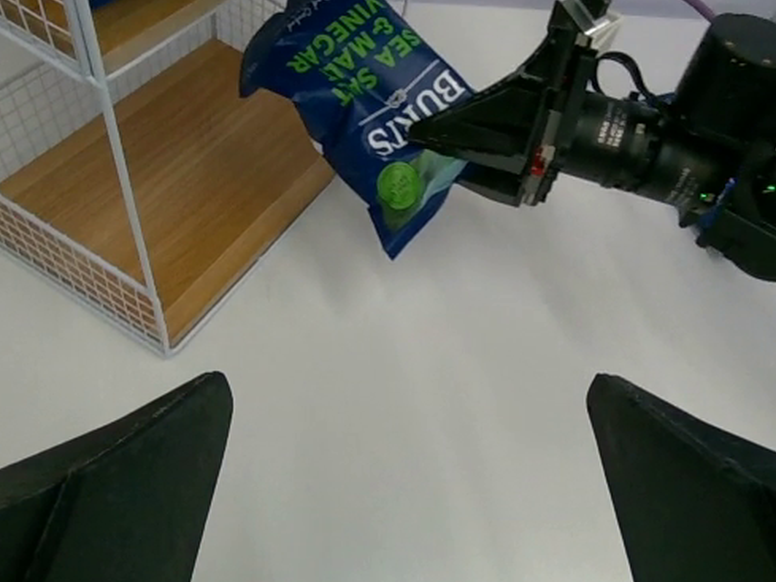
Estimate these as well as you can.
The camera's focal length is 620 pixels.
From the end effector fingertips to the bag located at column 359, row 75 it is 30.4 cm.
